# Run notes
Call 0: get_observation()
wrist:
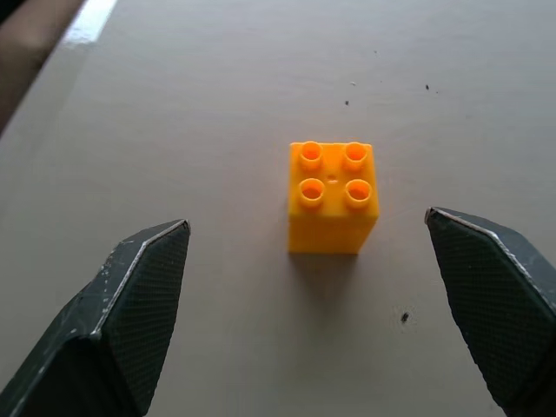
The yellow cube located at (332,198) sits 12.5 centimetres from the camera.
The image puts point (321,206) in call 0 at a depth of 12.4 centimetres.
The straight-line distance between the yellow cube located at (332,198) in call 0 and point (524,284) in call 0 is 6.9 centimetres.
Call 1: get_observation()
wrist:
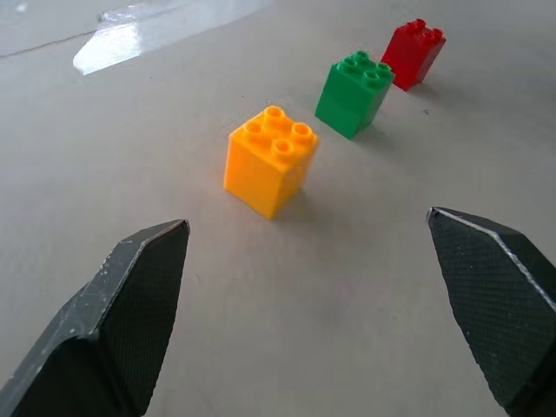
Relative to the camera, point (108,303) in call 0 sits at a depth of 6.0 centimetres.
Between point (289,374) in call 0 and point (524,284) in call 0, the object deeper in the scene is point (289,374) in call 0.
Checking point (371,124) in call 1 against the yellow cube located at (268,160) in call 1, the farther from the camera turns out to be point (371,124) in call 1.
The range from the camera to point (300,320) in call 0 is 14.1 centimetres.
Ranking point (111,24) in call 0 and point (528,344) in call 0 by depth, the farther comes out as point (111,24) in call 0.
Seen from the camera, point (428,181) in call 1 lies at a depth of 20.7 centimetres.
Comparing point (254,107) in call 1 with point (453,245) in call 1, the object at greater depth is point (254,107) in call 1.
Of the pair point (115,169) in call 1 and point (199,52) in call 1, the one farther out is point (199,52) in call 1.
